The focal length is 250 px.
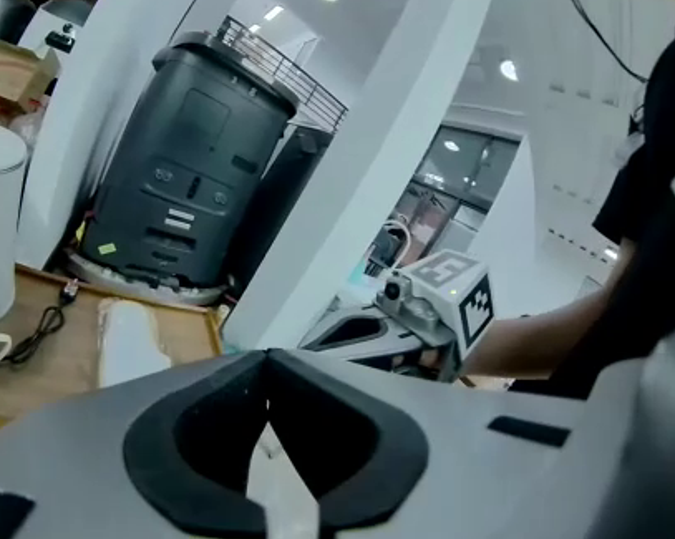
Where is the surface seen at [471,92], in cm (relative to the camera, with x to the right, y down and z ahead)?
(306.3, -353.4, 446.2)

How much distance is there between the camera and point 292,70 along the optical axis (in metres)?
4.388

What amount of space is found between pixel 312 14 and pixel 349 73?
1.603 metres

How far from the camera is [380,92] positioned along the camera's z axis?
0.753m

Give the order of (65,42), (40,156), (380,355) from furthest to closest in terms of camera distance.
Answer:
1. (65,42)
2. (40,156)
3. (380,355)

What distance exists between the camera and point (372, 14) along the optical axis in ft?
10.983

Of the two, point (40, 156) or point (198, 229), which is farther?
point (198, 229)

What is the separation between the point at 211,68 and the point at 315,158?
2.055 feet

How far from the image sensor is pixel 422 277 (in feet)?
0.826

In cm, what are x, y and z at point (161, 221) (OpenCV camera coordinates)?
(-60.7, -15.9, 71.5)

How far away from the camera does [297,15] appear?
3.549 metres

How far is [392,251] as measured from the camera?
146.14 inches

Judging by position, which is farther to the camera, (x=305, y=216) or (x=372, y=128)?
(x=305, y=216)

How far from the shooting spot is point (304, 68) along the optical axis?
14.264 feet

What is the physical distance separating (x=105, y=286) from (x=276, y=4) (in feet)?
18.760

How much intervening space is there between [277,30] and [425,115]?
17.800ft

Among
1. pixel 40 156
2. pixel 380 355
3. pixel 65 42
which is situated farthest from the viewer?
pixel 65 42

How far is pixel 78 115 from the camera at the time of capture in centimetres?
32.8

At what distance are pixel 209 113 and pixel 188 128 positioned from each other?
0.089 meters

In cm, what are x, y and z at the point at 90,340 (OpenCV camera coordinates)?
(-37.8, 13.3, 27.2)

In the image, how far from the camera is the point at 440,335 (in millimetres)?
217

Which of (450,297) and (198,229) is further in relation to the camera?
(198,229)

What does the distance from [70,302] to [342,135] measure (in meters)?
0.925
